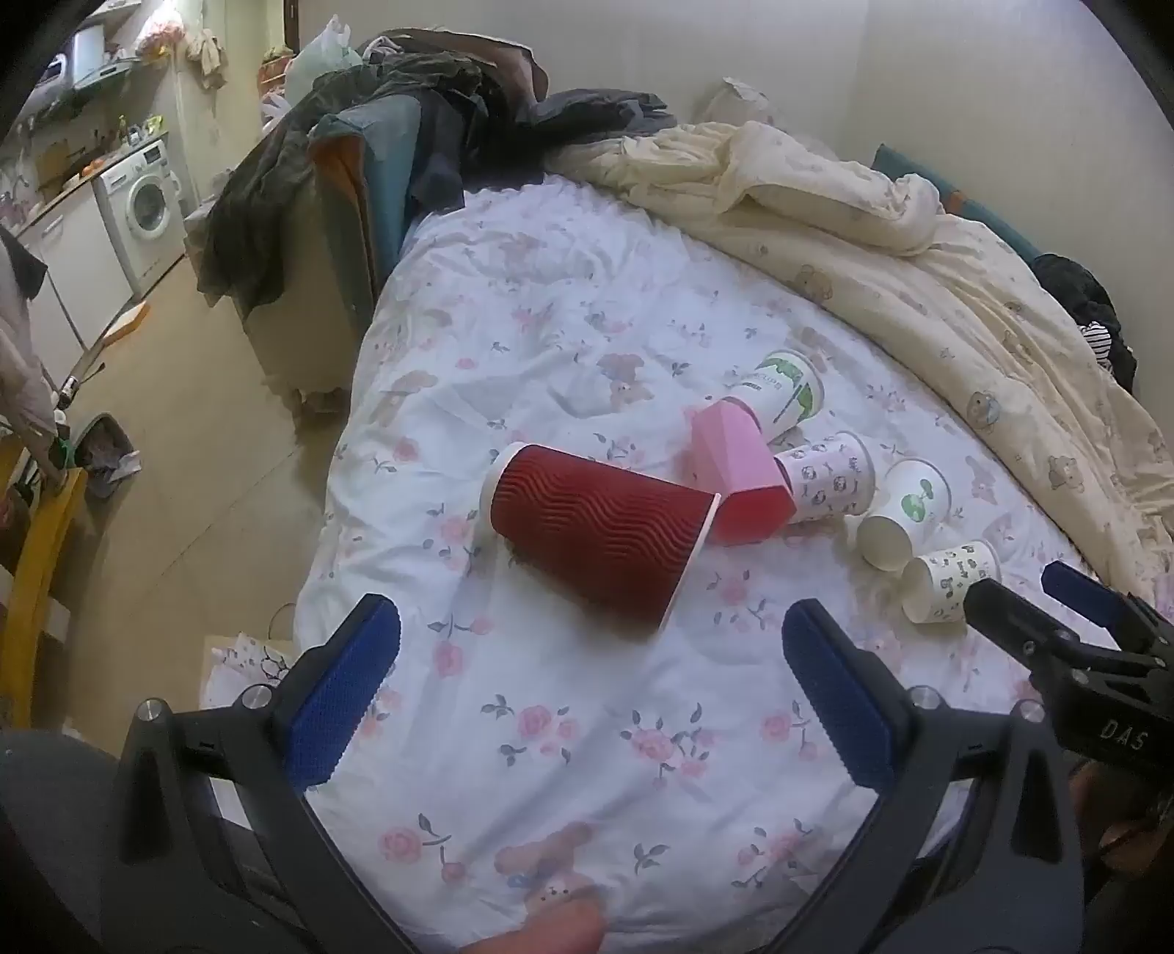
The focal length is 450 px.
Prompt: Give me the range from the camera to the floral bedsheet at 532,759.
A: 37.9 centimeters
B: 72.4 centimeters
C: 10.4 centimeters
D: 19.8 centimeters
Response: D

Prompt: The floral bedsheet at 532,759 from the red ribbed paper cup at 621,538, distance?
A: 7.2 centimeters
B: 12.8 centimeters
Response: B

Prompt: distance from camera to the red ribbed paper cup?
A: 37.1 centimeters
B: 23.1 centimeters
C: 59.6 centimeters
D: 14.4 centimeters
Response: B

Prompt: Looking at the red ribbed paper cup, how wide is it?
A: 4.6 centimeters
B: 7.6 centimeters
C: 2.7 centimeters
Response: B

